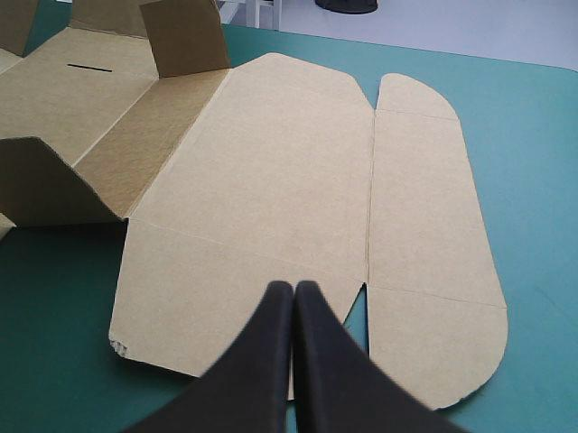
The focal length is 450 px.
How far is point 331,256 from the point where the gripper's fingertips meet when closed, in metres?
0.236

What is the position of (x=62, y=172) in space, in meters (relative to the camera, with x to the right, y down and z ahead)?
(-0.145, -0.015, 0.289)

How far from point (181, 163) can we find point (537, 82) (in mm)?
528

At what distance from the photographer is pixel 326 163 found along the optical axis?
453 mm

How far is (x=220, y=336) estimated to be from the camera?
11.45 inches

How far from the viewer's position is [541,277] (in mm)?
356

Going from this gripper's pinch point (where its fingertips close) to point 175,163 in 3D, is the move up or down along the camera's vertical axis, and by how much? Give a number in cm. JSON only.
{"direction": "up", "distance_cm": 6.2}

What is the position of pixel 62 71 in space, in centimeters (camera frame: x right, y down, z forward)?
(-27.6, -15.2, 55.1)

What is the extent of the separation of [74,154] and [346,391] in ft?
1.375

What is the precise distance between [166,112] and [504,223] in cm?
35.5

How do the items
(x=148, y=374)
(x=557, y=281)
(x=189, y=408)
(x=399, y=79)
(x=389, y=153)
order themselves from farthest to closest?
(x=399, y=79) → (x=389, y=153) → (x=557, y=281) → (x=148, y=374) → (x=189, y=408)

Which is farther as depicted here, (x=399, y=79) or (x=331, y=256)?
(x=399, y=79)

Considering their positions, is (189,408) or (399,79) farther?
(399,79)

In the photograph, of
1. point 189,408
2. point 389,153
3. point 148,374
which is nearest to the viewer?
point 189,408

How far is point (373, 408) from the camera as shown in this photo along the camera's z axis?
0.215 feet

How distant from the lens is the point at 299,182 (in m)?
0.425

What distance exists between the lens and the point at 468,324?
316mm

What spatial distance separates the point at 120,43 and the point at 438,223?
493 mm

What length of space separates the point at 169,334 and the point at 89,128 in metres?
0.266

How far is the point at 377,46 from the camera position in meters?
0.710

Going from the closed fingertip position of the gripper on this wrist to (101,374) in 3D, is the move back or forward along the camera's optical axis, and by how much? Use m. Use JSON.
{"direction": "forward", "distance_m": 0.146}

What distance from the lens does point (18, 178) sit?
0.297m

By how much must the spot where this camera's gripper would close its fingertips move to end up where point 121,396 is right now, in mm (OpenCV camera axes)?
(-97, 84, 137)

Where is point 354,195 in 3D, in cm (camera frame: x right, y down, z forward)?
(6.2, 0.0, 41.7)

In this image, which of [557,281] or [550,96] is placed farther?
[550,96]

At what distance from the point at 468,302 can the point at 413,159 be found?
0.601 feet

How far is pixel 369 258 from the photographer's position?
357 millimetres
